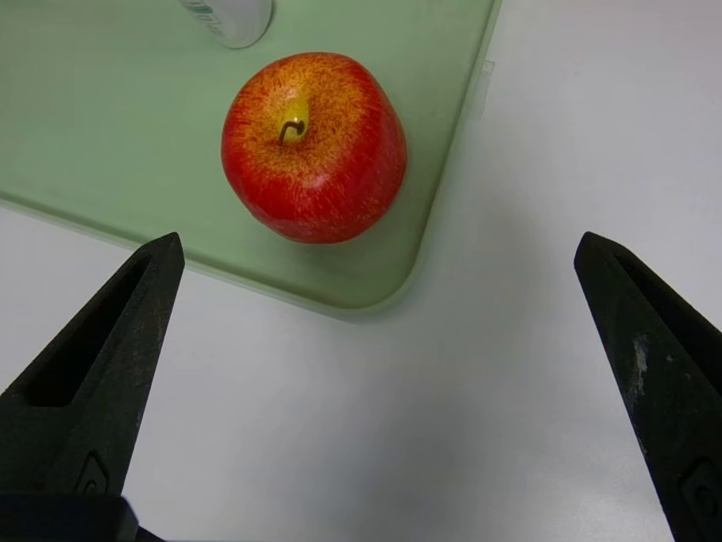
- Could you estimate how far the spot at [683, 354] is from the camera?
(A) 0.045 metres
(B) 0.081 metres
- (B)
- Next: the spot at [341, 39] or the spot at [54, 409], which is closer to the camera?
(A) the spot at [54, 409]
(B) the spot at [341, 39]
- (A)
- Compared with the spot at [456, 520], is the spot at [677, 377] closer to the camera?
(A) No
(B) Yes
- (B)
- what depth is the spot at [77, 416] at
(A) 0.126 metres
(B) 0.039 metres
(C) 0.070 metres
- (C)
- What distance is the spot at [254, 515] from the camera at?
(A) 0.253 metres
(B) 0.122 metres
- (A)
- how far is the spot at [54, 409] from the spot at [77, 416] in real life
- 0.004 metres
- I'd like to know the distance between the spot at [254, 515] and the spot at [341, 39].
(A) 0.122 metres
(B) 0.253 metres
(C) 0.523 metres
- (B)
